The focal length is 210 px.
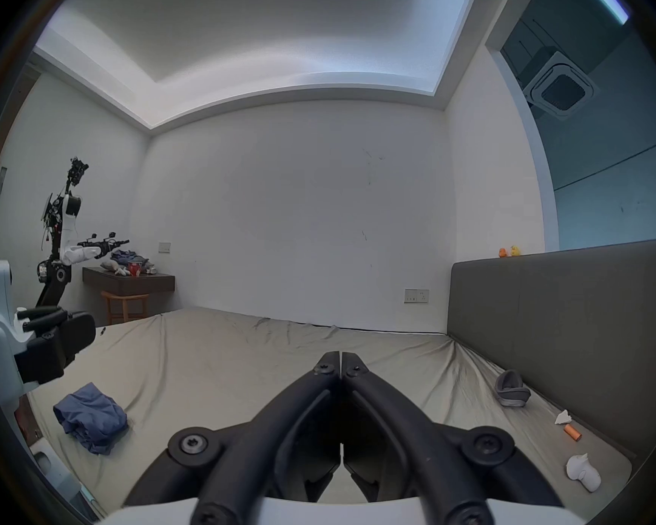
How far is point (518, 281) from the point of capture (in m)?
0.63

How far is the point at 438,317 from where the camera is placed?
1.34m

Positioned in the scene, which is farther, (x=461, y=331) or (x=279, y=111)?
(x=279, y=111)

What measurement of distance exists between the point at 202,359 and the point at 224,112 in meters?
2.19

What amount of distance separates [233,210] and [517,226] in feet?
6.05

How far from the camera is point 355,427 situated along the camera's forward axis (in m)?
0.07

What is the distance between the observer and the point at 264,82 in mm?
1503

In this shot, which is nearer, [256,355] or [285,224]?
[256,355]

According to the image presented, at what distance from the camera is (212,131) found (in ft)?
5.49

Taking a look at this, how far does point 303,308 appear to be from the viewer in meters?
1.47

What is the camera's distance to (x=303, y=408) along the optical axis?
6.2 centimetres

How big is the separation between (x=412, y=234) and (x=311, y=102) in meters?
1.44

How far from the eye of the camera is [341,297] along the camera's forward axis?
56.73 inches

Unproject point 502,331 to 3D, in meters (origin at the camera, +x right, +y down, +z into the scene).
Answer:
(0.747, 0.296, 0.685)

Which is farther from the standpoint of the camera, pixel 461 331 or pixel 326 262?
pixel 326 262

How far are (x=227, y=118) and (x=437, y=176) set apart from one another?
1.99 meters

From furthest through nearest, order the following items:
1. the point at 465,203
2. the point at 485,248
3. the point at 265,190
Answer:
the point at 265,190 → the point at 465,203 → the point at 485,248

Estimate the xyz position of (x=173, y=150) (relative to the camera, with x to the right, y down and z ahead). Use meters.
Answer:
(-1.695, -1.207, 1.730)

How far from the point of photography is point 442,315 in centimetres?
133.5

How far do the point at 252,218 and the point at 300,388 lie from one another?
5.354 ft

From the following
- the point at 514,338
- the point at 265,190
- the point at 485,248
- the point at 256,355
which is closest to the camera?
the point at 514,338

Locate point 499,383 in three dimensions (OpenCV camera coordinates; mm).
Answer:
(578, 414, 493)

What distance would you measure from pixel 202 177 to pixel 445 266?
2.13 m
